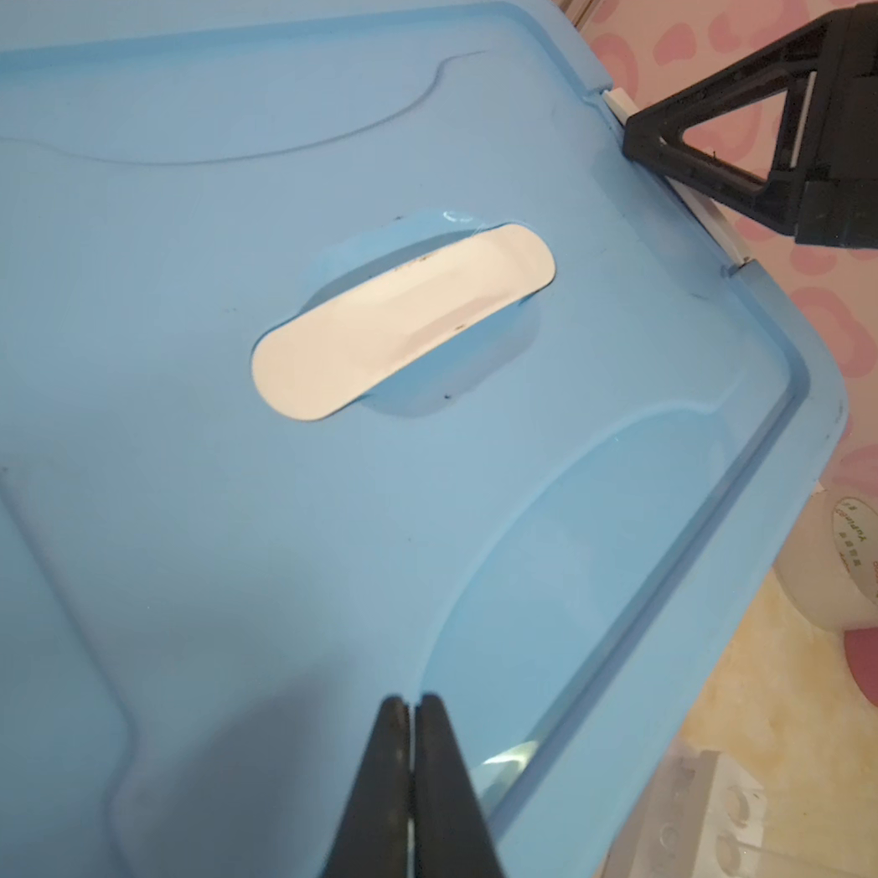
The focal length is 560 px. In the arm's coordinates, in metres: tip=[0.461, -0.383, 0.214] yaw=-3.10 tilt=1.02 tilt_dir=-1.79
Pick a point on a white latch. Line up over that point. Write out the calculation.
White latch: pixel (620, 101)
Spot straight below the gripper: (358, 731)
Offset right in the picture: about 0.112 m
Offset up in the picture: about 0.232 m
Picture right, in the arm's axes = (cos(yaw), sin(yaw)) = (cos(-3.10), sin(-3.10)) = (-0.999, -0.042)
Picture up, in the arm's axes = (-sin(yaw), cos(yaw)) = (0.042, -0.999)
Move = offset right * picture right + offset up * picture up = 0.112 * (-0.999, -0.042) + 0.232 * (0.042, -0.999) = (-0.102, -0.236) m
Goal = tip + move = (0.461, -0.383) + (-0.102, -0.236) = (0.359, -0.619) m
Distance to move = sqrt((-0.102)^2 + (-0.236)^2) = 0.257 m
Already lined up (within 0.02 m)? 0.257 >= 0.02, so no
